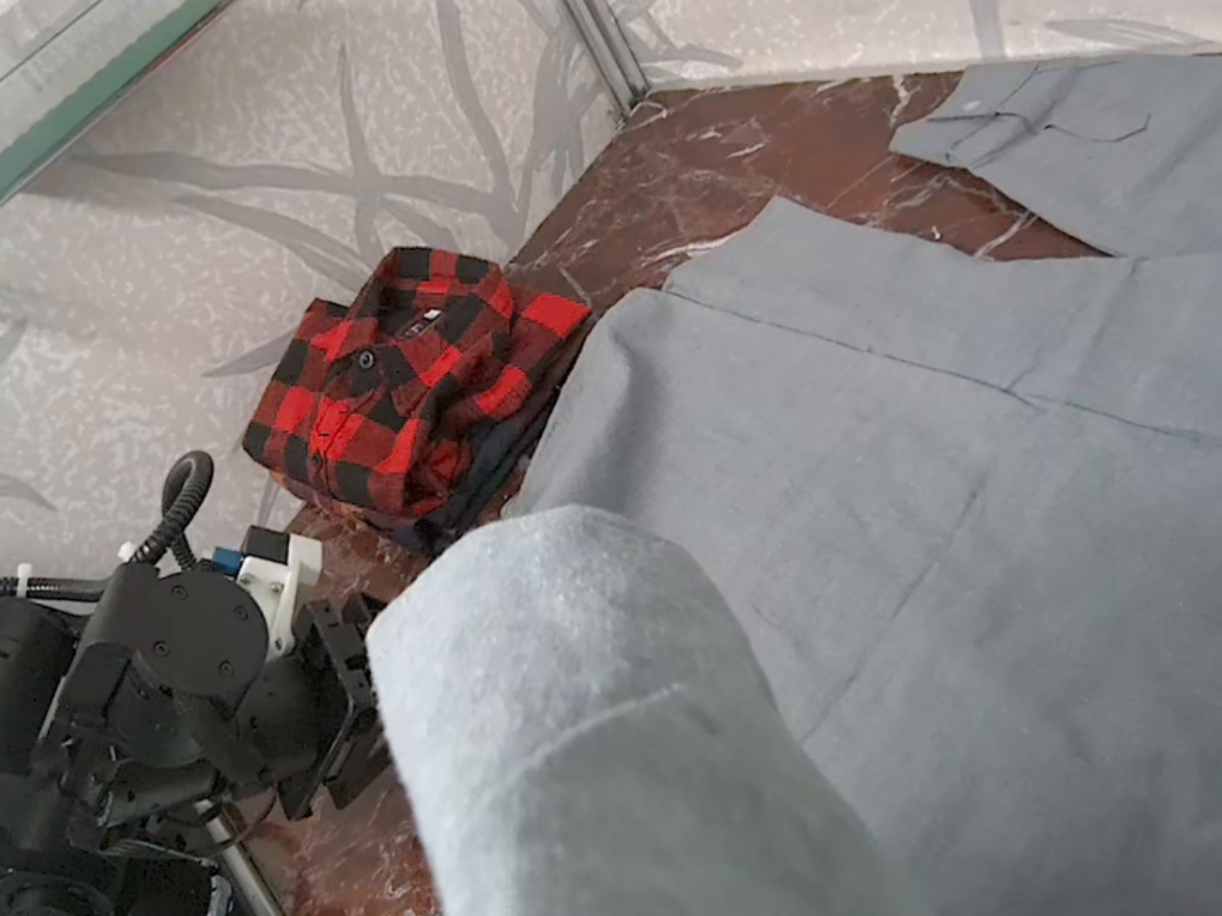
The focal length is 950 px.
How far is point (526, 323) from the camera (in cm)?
70.3
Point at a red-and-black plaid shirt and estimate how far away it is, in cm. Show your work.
Position in the image: (416, 376)
Opposite edges: (321, 502), (482, 260)
Size in pixels = √((482 − 321)² + (502 − 260)²) = 291 px
True size ≈ 20.9 cm
Distance = focal length × true size / size in pixels = 950 × 20.9 / 291 = 68.2 cm
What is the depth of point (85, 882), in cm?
47.8
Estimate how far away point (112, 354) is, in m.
0.80
